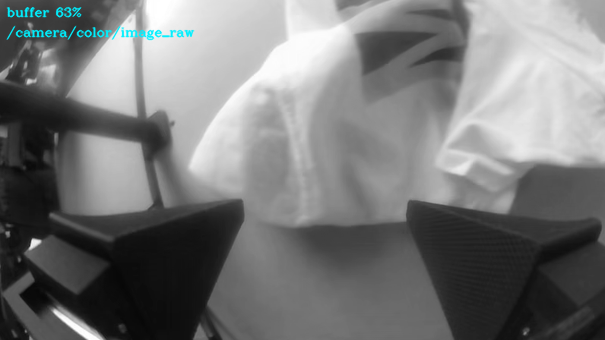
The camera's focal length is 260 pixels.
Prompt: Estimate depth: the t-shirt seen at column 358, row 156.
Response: 17.5 cm

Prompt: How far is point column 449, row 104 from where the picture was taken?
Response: 17.5 cm

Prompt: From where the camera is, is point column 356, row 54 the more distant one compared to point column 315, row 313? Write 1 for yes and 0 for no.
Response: 0

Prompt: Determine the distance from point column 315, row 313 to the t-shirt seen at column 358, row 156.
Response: 15.3 cm

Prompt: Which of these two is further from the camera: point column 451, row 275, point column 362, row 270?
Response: point column 362, row 270

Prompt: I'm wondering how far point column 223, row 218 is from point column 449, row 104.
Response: 17.8 cm

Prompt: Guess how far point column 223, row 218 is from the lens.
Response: 9.2 cm

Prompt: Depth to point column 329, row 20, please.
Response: 21.7 cm

